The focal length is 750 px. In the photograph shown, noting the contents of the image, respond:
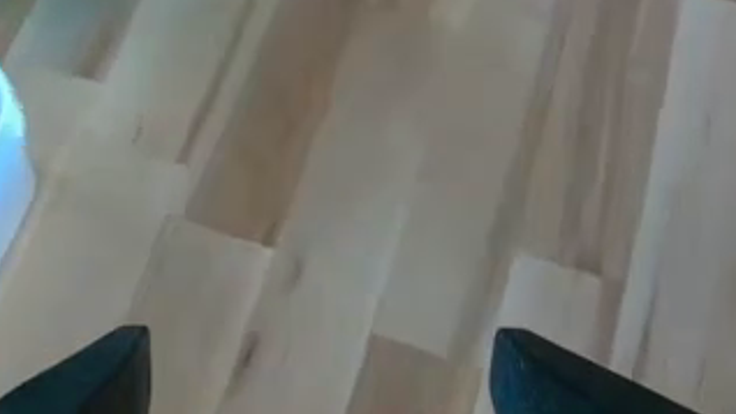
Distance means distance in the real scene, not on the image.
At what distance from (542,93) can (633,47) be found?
47mm

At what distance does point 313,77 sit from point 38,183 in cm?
11.8

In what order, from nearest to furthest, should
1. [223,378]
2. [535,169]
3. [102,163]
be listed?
[223,378] < [102,163] < [535,169]

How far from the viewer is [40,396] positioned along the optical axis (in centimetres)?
7.6

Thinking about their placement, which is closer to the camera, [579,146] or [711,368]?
[711,368]

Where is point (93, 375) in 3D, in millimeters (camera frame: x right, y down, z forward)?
(-32, 19, 82)

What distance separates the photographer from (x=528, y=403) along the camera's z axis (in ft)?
0.319

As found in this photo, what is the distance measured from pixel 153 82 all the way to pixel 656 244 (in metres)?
0.208

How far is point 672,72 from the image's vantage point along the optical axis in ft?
1.098

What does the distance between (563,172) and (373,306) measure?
0.095m

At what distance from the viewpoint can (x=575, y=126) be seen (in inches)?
12.57

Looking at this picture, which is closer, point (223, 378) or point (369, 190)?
point (223, 378)

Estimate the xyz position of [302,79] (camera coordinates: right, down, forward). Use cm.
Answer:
(-2.8, -5.2, 31.0)

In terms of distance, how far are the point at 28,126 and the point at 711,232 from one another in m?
0.272

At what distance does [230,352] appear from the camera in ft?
0.874

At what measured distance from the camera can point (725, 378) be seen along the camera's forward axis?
0.952 feet

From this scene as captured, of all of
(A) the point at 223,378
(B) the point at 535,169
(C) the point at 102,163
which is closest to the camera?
(A) the point at 223,378

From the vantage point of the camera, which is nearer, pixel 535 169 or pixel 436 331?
pixel 436 331

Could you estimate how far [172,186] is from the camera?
0.286 metres

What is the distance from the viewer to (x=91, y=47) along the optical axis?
0.302 m

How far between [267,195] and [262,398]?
0.078 metres

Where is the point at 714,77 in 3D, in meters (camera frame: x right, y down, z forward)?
(0.143, -0.054, 0.336)

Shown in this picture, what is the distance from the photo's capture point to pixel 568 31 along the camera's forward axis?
335 millimetres
